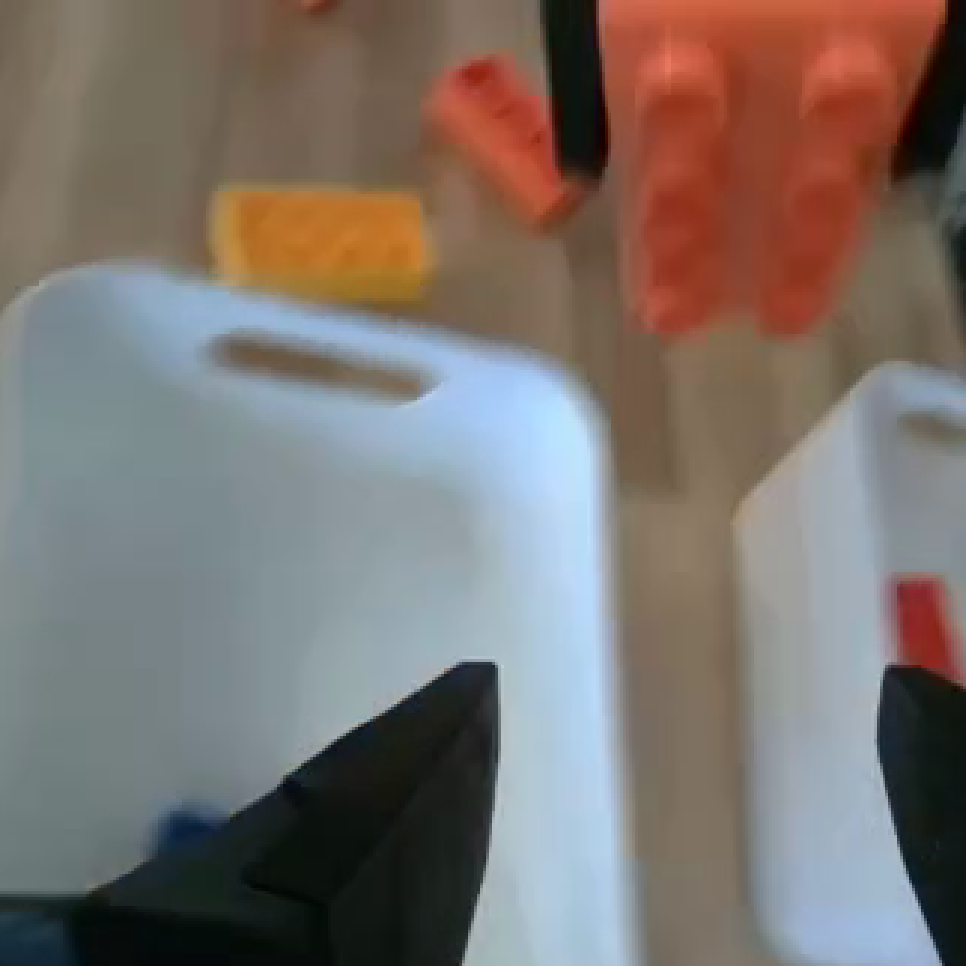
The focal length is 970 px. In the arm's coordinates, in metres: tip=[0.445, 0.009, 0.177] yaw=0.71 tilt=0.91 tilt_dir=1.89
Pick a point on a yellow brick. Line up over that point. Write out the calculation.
Yellow brick: at (329, 242)
Where the gripper would land: (350, 903)
Offset right in the image ≈ -0.038 m
Offset up in the image ≈ 0.199 m
Image right, in the arm's axes = (cos(yaw), sin(yaw)) = (cos(0.71), sin(0.71)) = (0.758, 0.652)
Image up, in the arm's axes = (-sin(yaw), cos(yaw)) = (-0.652, 0.758)
Move = offset right × image right + offset up × image up = -0.038 × (0.758, 0.652) + 0.199 × (-0.652, 0.758) = (-0.159, 0.126) m
Target = tip + move = (0.445, 0.009) + (-0.159, 0.126) = (0.286, 0.135) m
Length of the move = √((-0.159)² + 0.126²) = 0.203 m
Lined up to begin with (within 0.02 m)? 0.203 ≥ 0.02, so no
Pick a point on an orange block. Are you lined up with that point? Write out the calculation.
Orange block: at (487, 114)
Where the gripper would land: (350, 903)
Offset right in the image ≈ 0.009 m
Offset up in the image ≈ 0.282 m
Image right, in the arm's axes = (cos(yaw), sin(yaw)) = (cos(0.71), sin(0.71)) = (0.758, 0.652)
Image up, in the arm's axes = (-sin(yaw), cos(yaw)) = (-0.652, 0.758)
Move = offset right × image right + offset up × image up = 0.009 × (0.758, 0.652) + 0.282 × (-0.652, 0.758) = (-0.177, 0.220) m
Target = tip + move = (0.445, 0.009) + (-0.177, 0.220) = (0.268, 0.229) m
Length of the move = √((-0.177)² + 0.220²) = 0.282 m
Lined up (within 0.02 m)? 0.282 ≥ 0.02, so no
